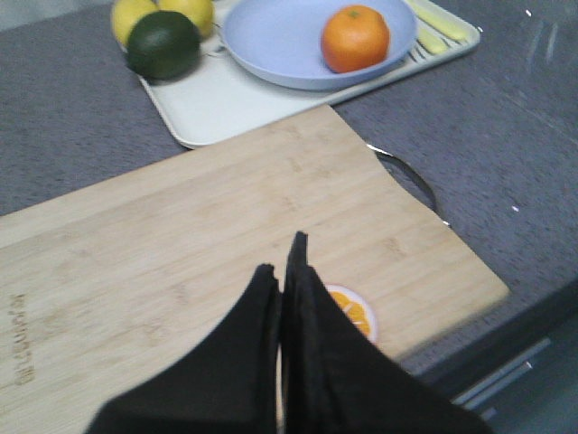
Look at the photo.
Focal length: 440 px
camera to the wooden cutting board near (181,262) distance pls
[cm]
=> 32.4 centimetres
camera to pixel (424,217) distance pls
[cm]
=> 34.2 centimetres
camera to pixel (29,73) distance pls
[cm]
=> 54.4 centimetres
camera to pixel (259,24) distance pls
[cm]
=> 58.7 centimetres
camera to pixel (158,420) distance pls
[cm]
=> 5.3 centimetres
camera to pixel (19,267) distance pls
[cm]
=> 32.8 centimetres
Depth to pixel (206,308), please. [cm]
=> 29.7 centimetres
